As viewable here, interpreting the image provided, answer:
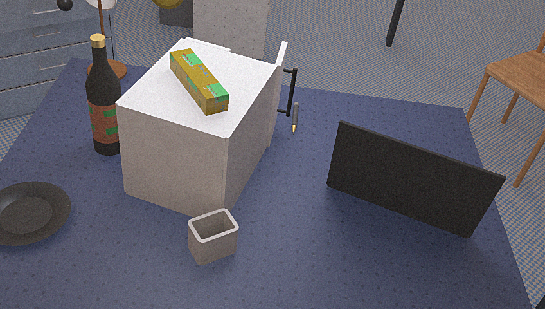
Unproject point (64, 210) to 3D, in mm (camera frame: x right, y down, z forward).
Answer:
(-442, 120, 1133)

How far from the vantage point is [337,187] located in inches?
50.40

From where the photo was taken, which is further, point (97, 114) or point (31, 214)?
point (97, 114)

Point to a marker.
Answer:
[295,116]

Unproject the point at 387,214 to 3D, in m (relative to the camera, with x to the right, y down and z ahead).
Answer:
(0.271, 0.140, 1.250)

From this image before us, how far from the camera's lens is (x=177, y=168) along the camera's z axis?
109.7 cm

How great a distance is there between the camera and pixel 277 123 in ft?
4.79

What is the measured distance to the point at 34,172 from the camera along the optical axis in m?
1.22

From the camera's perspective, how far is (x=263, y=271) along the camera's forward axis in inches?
42.81

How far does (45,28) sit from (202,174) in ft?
5.54

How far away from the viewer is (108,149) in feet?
4.19

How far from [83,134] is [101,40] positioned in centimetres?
31.5

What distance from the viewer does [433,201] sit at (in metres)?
1.18

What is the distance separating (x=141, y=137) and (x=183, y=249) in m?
0.25

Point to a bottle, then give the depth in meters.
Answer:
[103, 100], 1.183 meters

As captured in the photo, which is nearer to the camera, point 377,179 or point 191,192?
point 191,192

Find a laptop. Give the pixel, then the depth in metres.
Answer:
[411,179], 1.159 metres

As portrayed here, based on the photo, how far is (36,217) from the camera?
1123 mm

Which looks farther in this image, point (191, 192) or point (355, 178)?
point (355, 178)

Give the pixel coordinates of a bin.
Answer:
(216, 243)

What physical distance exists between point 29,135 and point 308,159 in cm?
69.5
